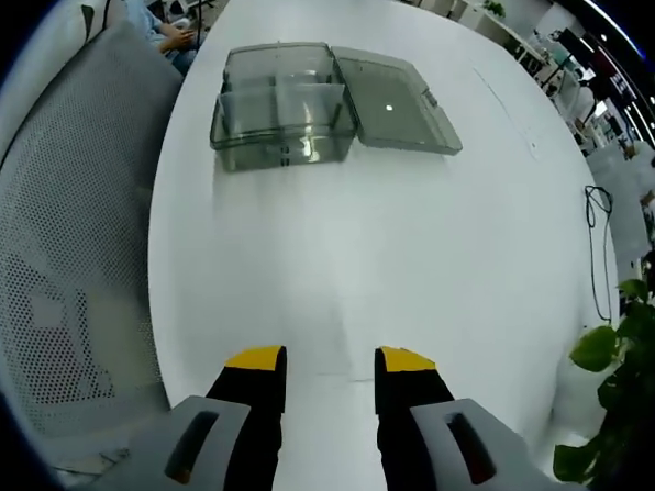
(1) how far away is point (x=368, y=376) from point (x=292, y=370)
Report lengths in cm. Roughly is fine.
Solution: 6 cm
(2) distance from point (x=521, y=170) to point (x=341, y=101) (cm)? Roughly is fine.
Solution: 30 cm
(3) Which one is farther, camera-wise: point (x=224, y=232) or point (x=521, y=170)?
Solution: point (x=521, y=170)
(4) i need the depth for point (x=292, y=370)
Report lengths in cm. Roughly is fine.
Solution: 16 cm
